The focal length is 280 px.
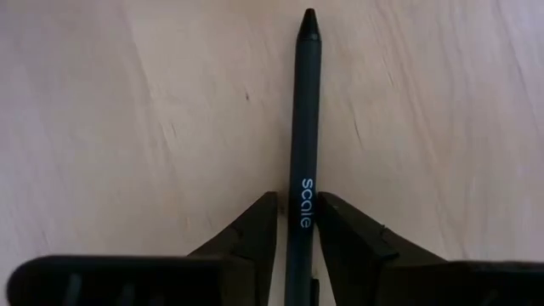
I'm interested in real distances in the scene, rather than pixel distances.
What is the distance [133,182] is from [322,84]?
0.07 m

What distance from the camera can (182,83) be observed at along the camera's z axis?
0.307 feet

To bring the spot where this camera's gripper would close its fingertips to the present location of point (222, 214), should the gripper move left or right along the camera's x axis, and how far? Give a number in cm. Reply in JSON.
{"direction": "left", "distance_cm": 2.8}

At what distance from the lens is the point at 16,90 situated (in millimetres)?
95

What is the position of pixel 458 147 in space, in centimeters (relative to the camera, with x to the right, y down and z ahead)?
(6.2, -0.3, 9.2)

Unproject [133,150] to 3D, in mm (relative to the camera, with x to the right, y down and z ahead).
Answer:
(-49, -2, 95)

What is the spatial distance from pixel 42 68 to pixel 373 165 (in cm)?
11.9

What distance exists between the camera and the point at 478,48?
90mm

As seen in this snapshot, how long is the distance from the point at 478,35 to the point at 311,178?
0.07 metres

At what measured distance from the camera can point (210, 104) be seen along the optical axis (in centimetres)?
9.4

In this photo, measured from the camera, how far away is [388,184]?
0.09 meters

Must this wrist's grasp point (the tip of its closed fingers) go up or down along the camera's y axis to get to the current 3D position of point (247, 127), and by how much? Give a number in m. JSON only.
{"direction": "up", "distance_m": 0.029}

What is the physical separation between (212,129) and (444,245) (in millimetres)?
89

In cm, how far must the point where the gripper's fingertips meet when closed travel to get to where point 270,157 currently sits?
2.7

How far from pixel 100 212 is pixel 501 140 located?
0.459 ft

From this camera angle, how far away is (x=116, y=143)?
9.5 cm

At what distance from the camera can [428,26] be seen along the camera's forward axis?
0.09m

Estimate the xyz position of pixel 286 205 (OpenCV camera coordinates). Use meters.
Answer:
(0.004, 0.017, 0.096)

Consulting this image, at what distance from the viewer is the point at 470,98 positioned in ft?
0.30

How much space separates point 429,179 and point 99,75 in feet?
0.39

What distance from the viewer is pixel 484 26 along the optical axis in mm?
90

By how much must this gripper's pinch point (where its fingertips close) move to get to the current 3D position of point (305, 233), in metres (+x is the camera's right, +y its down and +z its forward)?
(0.000, 0.007, -0.017)
